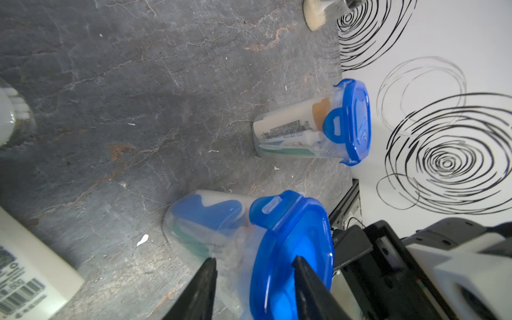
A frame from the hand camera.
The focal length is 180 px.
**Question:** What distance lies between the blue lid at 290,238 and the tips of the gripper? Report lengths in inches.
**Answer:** 0.9 inches

